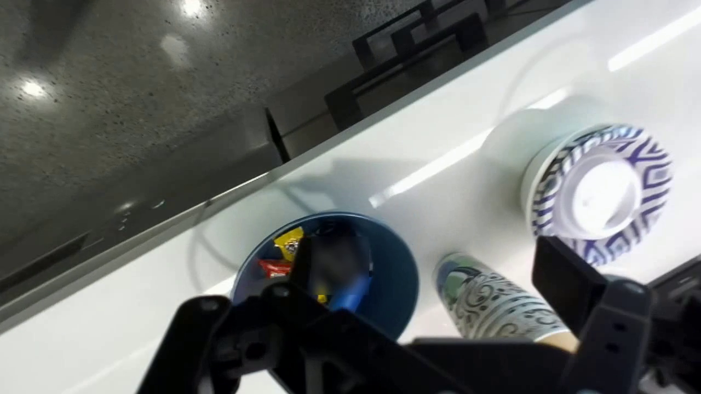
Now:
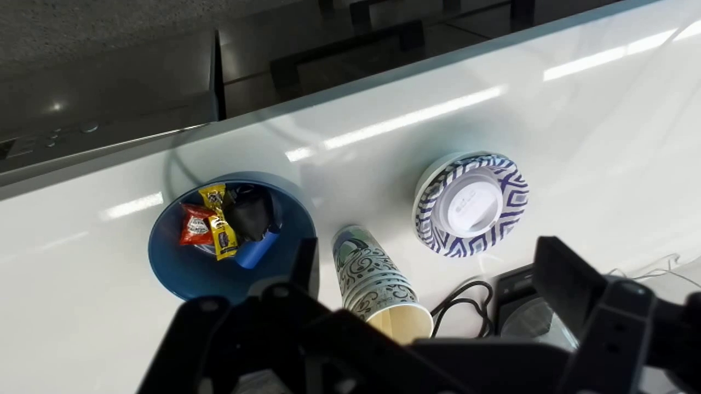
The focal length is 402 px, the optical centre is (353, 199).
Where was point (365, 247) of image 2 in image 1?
[477, 274]
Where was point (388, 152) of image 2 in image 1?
[477, 156]
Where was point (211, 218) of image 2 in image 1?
hidden
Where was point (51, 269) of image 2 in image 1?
[135, 363]
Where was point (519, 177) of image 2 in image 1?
[654, 147]
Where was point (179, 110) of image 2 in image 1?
[241, 166]
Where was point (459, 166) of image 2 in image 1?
[574, 148]
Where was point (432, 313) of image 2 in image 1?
hidden
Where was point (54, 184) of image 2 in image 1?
[125, 264]
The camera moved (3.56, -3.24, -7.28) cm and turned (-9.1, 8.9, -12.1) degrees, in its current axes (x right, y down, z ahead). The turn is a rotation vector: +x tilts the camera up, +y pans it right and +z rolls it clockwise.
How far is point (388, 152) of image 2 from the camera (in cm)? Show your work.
In image 1: (477, 156)
Lens distortion: small
With the camera's turn undone = (477, 156) rotated by (9.1, -8.9, 12.1) degrees = (427, 113)
Disparity in x = 427 - 388 = 39 px
Pixels from centre = 427 - 353 = 74 px
Depth = (focal length * move right - pixels from centre * move ahead) / disparity = (402 * 3.56 - 74 * (-7.28)) / 39 = (1431.12 - (-538.72)) / 39 = 1969.84 / 39 = 50.5 cm
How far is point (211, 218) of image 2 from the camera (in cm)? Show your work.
In image 1: hidden, so can't triangulate
Estimated depth: about 46.6 cm
